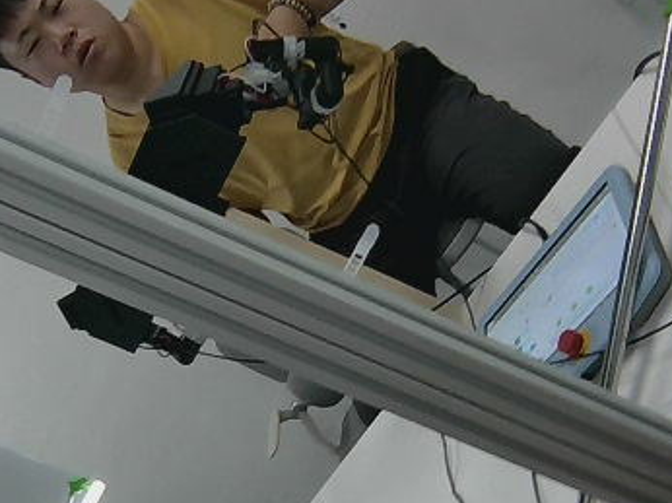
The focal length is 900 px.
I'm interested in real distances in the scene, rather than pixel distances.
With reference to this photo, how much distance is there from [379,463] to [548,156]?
1.789 ft

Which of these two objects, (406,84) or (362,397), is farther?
(406,84)

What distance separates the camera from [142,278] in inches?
19.07

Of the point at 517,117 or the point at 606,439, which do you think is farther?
the point at 517,117

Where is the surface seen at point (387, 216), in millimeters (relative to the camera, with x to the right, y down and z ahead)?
(94, -63, 1653)

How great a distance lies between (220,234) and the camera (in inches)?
19.47

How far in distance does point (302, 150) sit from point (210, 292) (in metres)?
1.13

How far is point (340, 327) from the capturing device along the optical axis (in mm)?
509

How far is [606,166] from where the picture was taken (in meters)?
1.16

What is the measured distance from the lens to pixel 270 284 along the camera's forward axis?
1.615ft

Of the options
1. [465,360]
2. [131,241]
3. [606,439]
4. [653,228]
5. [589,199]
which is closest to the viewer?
[131,241]

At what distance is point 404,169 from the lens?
1.61 m

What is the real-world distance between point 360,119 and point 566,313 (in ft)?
2.23

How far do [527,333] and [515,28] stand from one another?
1477mm

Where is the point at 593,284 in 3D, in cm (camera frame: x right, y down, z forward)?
(28.9, 3.8, 102.5)

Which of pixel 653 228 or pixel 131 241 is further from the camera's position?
pixel 653 228

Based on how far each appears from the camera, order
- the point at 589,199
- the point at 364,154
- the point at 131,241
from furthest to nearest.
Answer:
1. the point at 364,154
2. the point at 589,199
3. the point at 131,241

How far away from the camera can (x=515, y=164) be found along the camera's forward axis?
1.38 m

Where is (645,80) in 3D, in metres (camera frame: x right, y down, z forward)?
(0.395, -0.217, 1.179)

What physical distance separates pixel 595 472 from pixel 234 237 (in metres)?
0.28

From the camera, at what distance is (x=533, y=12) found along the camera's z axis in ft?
7.83

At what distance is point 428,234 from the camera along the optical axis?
1.68m

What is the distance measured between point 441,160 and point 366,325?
1.03 meters
